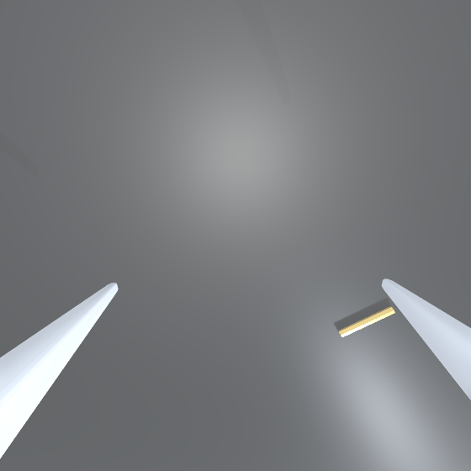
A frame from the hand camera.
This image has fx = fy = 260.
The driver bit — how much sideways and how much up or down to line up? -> Just 7.1 cm to the right and 4.5 cm down.
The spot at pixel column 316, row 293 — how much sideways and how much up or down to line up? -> Just 3.9 cm to the right and 2.5 cm down.
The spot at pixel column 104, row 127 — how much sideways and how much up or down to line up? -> Just 5.7 cm to the left and 5.9 cm up.
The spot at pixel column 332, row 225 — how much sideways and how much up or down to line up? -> Just 4.2 cm to the right and 1.4 cm up.
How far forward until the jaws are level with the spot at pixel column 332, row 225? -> 3.1 cm more.
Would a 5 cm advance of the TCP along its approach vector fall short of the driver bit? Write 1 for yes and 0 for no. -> 0
